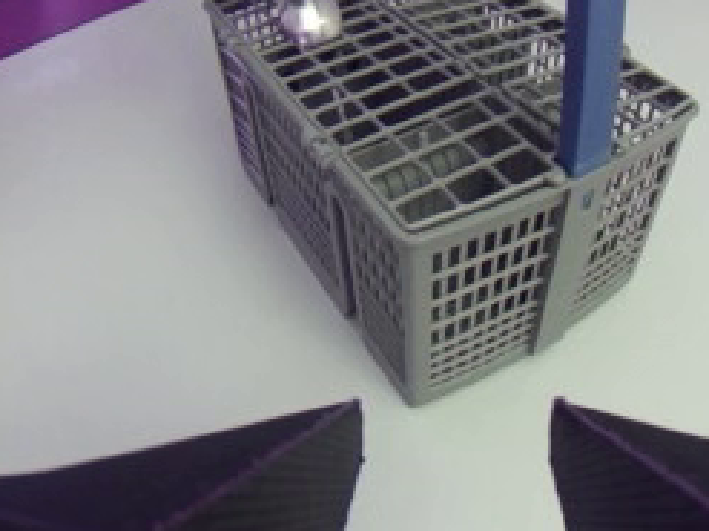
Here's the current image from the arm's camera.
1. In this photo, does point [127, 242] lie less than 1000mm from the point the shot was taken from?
Yes.
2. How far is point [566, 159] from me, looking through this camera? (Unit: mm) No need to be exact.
224mm.
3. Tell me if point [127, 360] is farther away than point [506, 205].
Yes.
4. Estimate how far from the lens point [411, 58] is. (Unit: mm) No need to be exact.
286mm.
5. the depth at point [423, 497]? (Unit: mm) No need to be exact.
267mm.
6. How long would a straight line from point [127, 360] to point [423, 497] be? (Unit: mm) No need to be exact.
167mm.
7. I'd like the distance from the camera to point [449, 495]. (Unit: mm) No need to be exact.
267mm.
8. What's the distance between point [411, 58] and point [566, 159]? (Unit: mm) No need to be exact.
97mm.
